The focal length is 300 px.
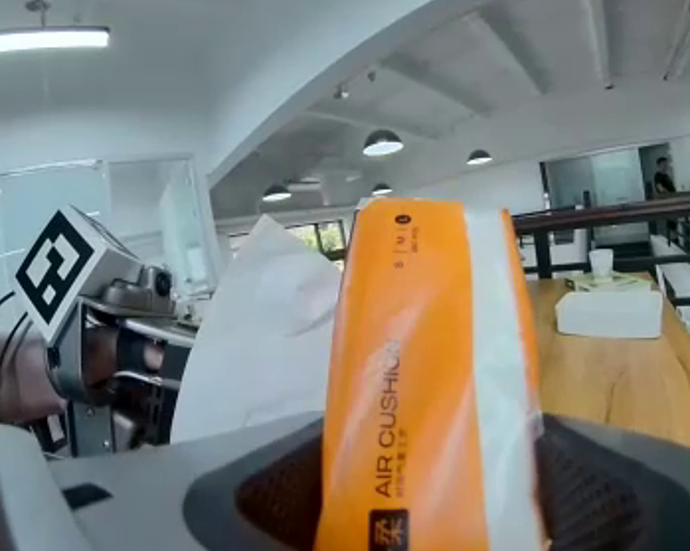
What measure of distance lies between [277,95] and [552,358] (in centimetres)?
258.4

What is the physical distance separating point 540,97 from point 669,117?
3.028 m

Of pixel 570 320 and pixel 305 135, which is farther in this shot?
pixel 305 135

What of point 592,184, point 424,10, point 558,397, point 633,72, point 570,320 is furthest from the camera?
point 592,184

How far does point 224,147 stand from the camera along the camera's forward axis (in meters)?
3.130

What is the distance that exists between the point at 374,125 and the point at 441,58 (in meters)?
2.137

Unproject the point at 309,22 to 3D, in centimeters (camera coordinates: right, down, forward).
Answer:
(-37.5, -182.9, 185.1)

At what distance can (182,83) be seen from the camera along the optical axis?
3128 millimetres

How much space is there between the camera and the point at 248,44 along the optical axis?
2534 millimetres

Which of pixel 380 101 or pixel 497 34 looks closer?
pixel 497 34

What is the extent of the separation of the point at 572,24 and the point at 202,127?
536.1 centimetres

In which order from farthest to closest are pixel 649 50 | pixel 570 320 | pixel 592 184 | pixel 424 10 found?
pixel 592 184 → pixel 649 50 → pixel 424 10 → pixel 570 320

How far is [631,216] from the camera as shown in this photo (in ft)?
2.557

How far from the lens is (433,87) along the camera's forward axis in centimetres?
481.2

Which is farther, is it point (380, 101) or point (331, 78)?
point (380, 101)

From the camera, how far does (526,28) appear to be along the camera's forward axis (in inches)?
120.41

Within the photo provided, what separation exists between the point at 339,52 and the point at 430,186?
665.6cm

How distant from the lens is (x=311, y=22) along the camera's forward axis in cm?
183.6

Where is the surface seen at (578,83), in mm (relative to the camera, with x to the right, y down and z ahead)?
(4703, -4226, 4347)

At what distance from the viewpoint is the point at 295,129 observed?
6.053m

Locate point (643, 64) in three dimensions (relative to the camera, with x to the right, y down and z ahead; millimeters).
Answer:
(5271, -4133, 2979)

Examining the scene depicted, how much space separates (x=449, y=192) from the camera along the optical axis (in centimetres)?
753.4

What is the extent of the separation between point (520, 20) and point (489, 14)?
21.65 inches
